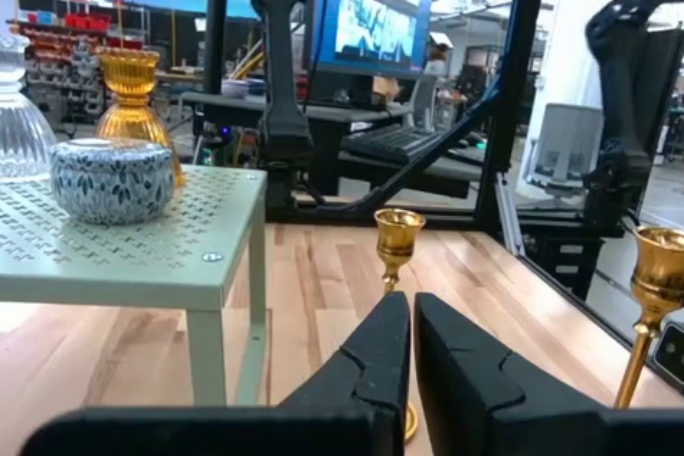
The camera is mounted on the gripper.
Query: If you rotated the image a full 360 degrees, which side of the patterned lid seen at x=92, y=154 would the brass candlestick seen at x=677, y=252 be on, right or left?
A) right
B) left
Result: A
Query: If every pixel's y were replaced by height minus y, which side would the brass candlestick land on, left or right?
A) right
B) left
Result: A
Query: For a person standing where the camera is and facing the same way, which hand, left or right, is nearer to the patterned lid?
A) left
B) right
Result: A
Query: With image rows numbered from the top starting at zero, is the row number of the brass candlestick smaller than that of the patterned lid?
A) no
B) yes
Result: A
